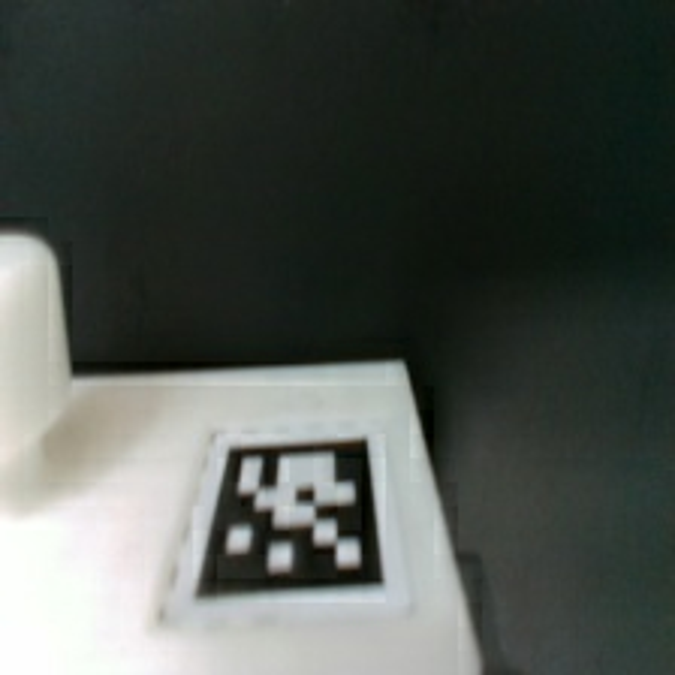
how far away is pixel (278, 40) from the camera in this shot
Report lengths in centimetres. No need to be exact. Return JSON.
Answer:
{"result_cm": 8}
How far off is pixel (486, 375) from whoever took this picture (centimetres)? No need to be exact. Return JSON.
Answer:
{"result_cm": 9}
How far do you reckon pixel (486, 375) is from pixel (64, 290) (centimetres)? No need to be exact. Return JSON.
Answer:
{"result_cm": 8}
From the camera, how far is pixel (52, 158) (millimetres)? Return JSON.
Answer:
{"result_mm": 78}
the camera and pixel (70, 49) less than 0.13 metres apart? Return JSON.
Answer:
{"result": true}
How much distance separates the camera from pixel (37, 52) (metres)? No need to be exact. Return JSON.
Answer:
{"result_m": 0.08}
